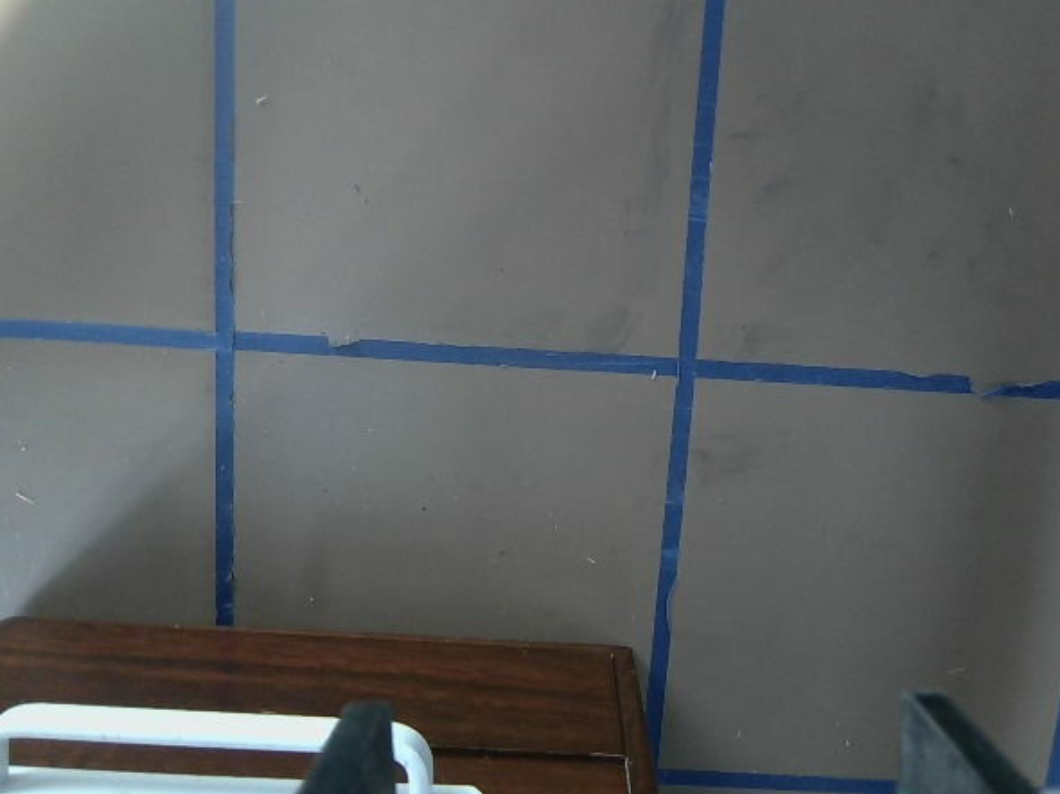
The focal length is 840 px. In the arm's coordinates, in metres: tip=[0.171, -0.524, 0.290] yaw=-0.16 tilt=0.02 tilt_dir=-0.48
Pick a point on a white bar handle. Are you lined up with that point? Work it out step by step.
White bar handle: pixel (61, 723)
Where the gripper would land: (597, 463)
Error right in the picture ~ -0.199 m
Error up in the picture ~ -0.062 m
Picture right, in the arm's axes = (cos(yaw), sin(yaw)) = (cos(-0.16), sin(-0.16)) = (0.987, -0.159)
Picture up, in the arm's axes = (-sin(yaw), cos(yaw)) = (0.159, 0.987)
Move = error right * picture right + error up * picture up = -0.199 * (0.987, -0.159) + (-0.062) * (0.159, 0.987) = (-0.206, -0.030) m
New position = tip + move = (0.171, -0.524) + (-0.206, -0.030) = (-0.035, -0.554) m
Length of the move = sqrt((-0.206)**2 + (-0.030)**2) = 0.208 m
Lined up (within 0.02 m)? 0.208 >= 0.02, so no
